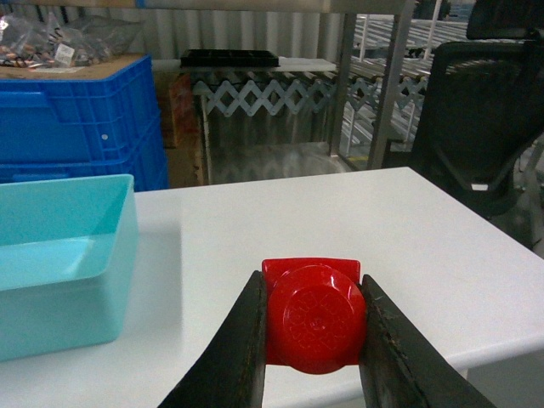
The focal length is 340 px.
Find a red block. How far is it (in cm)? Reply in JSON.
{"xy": [314, 317], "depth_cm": 8.4}
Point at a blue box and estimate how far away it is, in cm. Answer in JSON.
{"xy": [59, 256], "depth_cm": 50.5}
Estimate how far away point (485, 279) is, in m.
0.501
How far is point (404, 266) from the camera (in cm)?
52.3
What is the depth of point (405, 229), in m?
0.609
